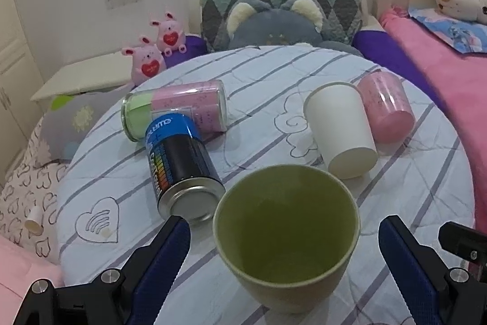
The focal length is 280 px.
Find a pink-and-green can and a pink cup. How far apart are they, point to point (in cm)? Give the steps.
Pink-and-green can: at (191, 97), depth ≈ 30.9 cm
Pink cup: at (385, 107), depth ≈ 28.7 cm
Gap in the image plane ≈ 21.9 cm
Depth gap = 30.9 - 28.7 = 2.2 cm
Straight-line distance = √(gap in the image plane² + depth gap²) = √(21.9² + 2.2²) = 22.0 cm
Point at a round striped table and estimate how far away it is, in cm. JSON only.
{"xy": [423, 172], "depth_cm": 27.5}
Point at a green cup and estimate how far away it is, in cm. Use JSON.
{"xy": [286, 237], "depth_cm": 19.3}
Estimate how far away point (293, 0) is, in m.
0.927
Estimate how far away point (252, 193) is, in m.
0.166
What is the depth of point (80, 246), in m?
0.221
